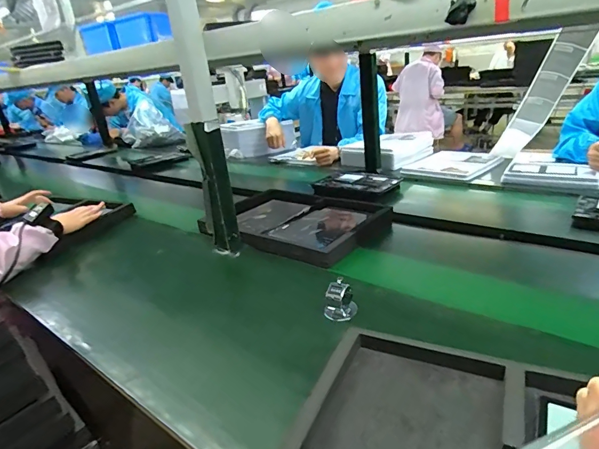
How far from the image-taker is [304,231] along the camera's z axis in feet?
3.080

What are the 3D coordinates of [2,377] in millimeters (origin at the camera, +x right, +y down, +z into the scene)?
(-433, 224, 585)

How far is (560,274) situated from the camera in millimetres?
841

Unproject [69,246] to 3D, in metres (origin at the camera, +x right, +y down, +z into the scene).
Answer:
(-0.653, 0.061, 1.129)

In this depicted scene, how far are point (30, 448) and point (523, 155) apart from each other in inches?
61.50

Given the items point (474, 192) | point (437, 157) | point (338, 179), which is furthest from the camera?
point (437, 157)

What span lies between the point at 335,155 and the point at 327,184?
1.216 feet

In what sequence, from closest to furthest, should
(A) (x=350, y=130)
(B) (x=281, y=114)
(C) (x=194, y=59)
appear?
(C) (x=194, y=59) < (A) (x=350, y=130) < (B) (x=281, y=114)

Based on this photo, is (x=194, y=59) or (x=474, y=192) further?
(x=474, y=192)

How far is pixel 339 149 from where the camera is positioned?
1.652 m

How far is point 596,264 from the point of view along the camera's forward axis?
83.2 cm

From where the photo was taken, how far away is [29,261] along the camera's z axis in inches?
38.81

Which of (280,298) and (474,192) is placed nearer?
(280,298)

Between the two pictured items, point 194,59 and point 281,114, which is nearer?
point 194,59

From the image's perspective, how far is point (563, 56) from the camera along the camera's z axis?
1037mm

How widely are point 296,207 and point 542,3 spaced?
785mm

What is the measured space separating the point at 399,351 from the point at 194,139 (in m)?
0.597

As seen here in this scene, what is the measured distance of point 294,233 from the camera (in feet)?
3.077

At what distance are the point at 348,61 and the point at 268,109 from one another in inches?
19.20

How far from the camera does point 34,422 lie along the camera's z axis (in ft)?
2.035

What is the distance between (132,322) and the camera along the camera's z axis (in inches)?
27.91

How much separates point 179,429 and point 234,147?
5.288ft

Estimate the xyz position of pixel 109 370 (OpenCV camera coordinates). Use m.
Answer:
(-0.293, 0.226, 0.613)
